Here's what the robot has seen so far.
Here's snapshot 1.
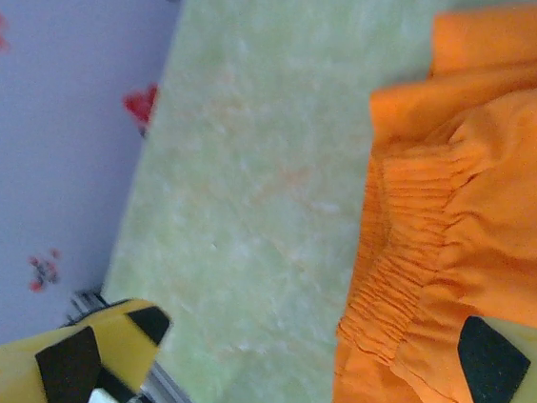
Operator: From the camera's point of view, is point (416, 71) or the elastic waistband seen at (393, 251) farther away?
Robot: point (416, 71)
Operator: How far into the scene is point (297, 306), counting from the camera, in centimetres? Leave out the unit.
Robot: 34.1
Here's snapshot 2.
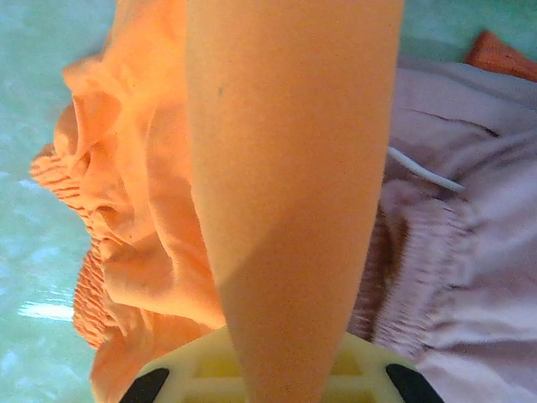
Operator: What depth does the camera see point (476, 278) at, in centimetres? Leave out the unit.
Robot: 19.2
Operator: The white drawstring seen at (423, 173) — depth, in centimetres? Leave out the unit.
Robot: 20.2
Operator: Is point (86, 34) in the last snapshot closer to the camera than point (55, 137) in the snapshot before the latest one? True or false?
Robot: true
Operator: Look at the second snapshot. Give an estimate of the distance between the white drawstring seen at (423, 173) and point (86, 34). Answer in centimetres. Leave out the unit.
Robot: 25.2
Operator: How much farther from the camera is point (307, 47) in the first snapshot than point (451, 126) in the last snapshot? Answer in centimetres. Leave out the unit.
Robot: 13.1
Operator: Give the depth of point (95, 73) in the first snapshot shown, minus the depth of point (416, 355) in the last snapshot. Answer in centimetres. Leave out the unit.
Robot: 28.2
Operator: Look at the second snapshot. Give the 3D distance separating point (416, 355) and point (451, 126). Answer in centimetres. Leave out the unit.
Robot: 15.4
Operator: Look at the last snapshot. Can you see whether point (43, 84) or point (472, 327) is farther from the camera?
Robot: point (43, 84)
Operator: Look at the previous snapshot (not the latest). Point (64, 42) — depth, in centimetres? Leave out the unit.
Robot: 45.6
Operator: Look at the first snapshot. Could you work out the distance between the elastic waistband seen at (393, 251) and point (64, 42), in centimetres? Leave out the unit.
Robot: 46.0
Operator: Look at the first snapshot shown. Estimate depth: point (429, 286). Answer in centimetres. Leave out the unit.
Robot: 22.5
